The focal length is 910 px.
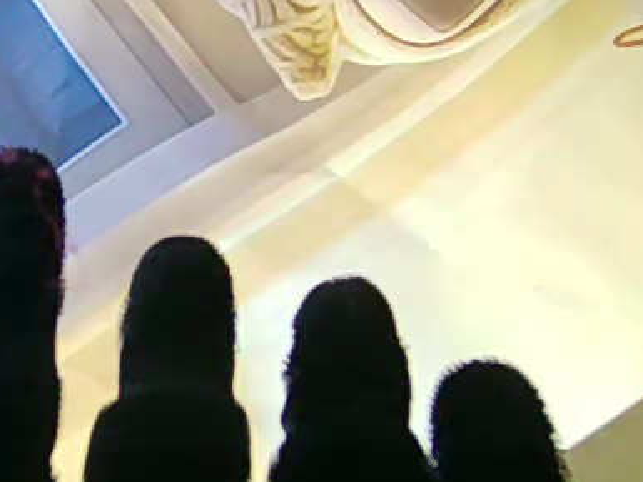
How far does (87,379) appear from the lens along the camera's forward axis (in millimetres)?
612

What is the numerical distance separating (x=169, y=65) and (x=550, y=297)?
0.314 metres

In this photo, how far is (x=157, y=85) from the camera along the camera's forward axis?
688 millimetres

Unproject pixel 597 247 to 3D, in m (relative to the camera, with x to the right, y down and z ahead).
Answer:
(0.158, 0.005, 0.605)

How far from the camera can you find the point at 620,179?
0.613 m

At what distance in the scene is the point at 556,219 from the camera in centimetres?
61.9

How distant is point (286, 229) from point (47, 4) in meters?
0.285

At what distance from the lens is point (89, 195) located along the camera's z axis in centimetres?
66.7

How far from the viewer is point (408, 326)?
623mm

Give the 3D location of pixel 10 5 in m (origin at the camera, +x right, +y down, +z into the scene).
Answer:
(-0.259, -0.199, 0.738)

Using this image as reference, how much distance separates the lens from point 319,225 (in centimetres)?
65.3

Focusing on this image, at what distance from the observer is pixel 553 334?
59.7 cm

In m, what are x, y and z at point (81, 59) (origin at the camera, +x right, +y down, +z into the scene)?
(-0.189, -0.145, 0.707)

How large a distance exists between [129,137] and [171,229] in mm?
84

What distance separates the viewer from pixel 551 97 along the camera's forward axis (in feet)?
2.120
